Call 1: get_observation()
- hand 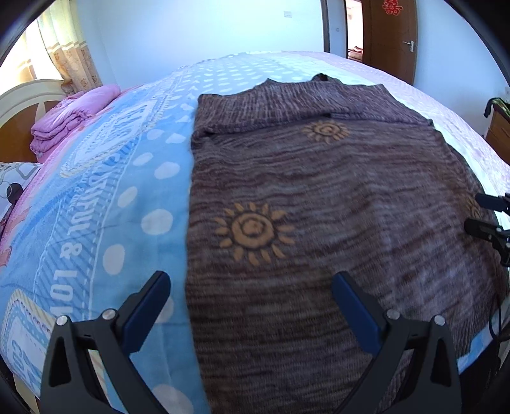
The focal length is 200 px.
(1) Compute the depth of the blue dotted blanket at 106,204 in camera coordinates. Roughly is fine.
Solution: I'd say 181 millimeters.
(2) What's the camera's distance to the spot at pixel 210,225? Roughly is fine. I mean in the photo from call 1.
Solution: About 142 millimeters from the camera.
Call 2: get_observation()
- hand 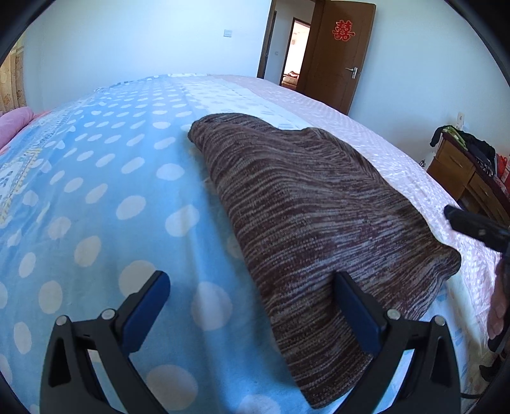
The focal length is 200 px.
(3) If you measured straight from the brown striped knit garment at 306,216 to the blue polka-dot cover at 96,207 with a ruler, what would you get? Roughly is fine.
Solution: Around 183 millimeters, point to point.
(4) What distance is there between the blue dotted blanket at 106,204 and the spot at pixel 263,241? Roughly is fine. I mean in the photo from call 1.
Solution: Approximately 185 millimeters.
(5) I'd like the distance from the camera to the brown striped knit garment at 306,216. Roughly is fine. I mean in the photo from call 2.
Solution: Somewhere near 109 millimeters.
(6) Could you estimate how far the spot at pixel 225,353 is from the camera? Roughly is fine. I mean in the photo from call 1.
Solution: The depth is 93 millimeters.
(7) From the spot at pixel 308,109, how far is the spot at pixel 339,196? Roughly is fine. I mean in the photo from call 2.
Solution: Around 501 millimeters.
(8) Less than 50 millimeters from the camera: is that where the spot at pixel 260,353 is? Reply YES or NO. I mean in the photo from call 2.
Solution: NO
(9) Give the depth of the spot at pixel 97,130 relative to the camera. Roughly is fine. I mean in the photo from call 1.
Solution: Roughly 400 millimeters.
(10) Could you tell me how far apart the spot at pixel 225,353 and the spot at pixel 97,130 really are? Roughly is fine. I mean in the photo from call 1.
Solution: Around 623 millimeters, point to point.
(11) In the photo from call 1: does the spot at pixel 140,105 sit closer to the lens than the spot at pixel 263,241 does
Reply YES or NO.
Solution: NO
